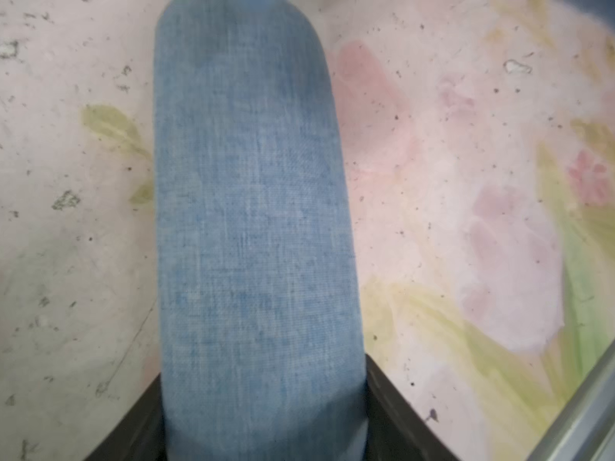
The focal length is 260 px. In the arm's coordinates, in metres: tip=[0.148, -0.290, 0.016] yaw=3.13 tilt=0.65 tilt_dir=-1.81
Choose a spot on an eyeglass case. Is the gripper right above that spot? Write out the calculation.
Eyeglass case: pixel (252, 239)
Spot straight below the gripper: (266, 363)
Offset right in the picture ≈ -0.010 m
Offset up in the picture ≈ 0.043 m
Picture right, in the arm's axes = (cos(yaw), sin(yaw)) = (cos(3.13), sin(3.13)) = (-1.000, 0.012)
Picture up, in the arm's axes = (-sin(yaw), cos(yaw)) = (-0.012, -1.000)
Move = offset right · picture right + offset up · picture up = -0.010 · (-1.000, 0.012) + 0.043 · (-0.012, -1.000) = (0.009, -0.043) m
New position = tip + move = (0.148, -0.290) + (0.009, -0.043) = (0.157, -0.333) m
Distance to move = √(0.009² + (-0.043)²) = 0.044 m
Lined up (within 0.02 m)? 0.044 ≥ 0.02, so no
